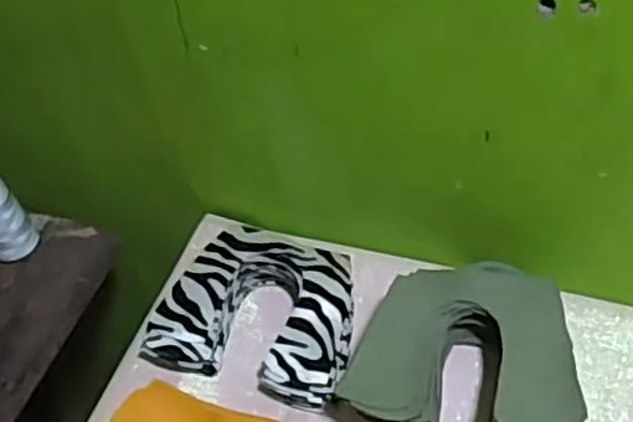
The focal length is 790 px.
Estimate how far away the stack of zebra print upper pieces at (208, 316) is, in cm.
66.3
